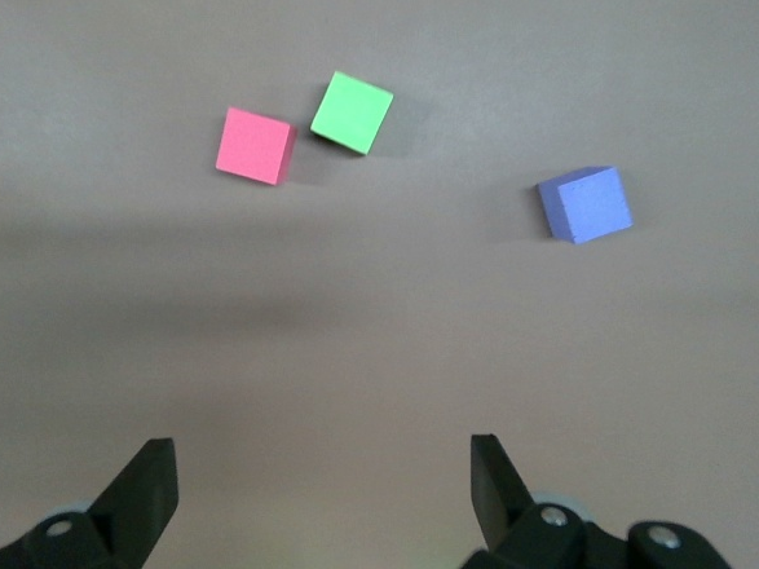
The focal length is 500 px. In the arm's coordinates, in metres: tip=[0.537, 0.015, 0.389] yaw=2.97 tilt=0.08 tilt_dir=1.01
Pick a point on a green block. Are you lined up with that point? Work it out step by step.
Green block: pixel (348, 119)
Going straight down, the gripper lands at: (356, 246)
Offset right in the image ≈ -0.003 m
Offset up in the image ≈ 0.130 m
Image right, in the arm's axes = (cos(yaw), sin(yaw)) = (cos(2.97), sin(2.97)) = (-0.985, 0.171)
Image up, in the arm's axes = (-sin(yaw), cos(yaw)) = (-0.171, -0.985)
Move = offset right × image right + offset up × image up = -0.003 × (-0.985, 0.171) + 0.130 × (-0.171, -0.985) = (-0.019, -0.129) m
New position = tip + move = (0.537, 0.015) + (-0.019, -0.129) = (0.518, -0.114) m
Length of the move = √((-0.019)² + (-0.129)²) = 0.130 m
Lined up (within 0.02 m)? 0.130 ≥ 0.02, so no
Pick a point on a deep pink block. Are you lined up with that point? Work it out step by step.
Deep pink block: pixel (256, 142)
Going straight down, the gripper lands at: (356, 246)
Offset right in the image ≈ -0.091 m
Offset up in the image ≈ 0.110 m
Image right, in the arm's axes = (cos(yaw), sin(yaw)) = (cos(2.97), sin(2.97)) = (-0.985, 0.171)
Image up, in the arm's axes = (-sin(yaw), cos(yaw)) = (-0.171, -0.985)
Move = offset right × image right + offset up × image up = -0.091 × (-0.985, 0.171) + 0.110 × (-0.171, -0.985) = (0.071, -0.124) m
New position = tip + move = (0.537, 0.015) + (0.071, -0.124) = (0.608, -0.109) m
Length of the move = √(0.071² + (-0.124)²) = 0.143 m
Lined up (within 0.02 m)? 0.143 ≥ 0.02, so no
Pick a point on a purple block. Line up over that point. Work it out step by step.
Purple block: pixel (583, 201)
Going straight down, the gripper lands at: (356, 246)
Offset right in the image ≈ 0.224 m
Offset up in the image ≈ 0.051 m
Image right, in the arm's axes = (cos(yaw), sin(yaw)) = (cos(2.97), sin(2.97)) = (-0.985, 0.171)
Image up, in the arm's axes = (-sin(yaw), cos(yaw)) = (-0.171, -0.985)
Move = offset right × image right + offset up × image up = 0.224 × (-0.985, 0.171) + 0.051 × (-0.171, -0.985) = (-0.229, -0.012) m
New position = tip + move = (0.537, 0.015) + (-0.229, -0.012) = (0.308, 0.003) m
Length of the move = √((-0.229)² + (-0.012)²) = 0.229 m
Already lined up (within 0.02 m)? 0.229 ≥ 0.02, so no
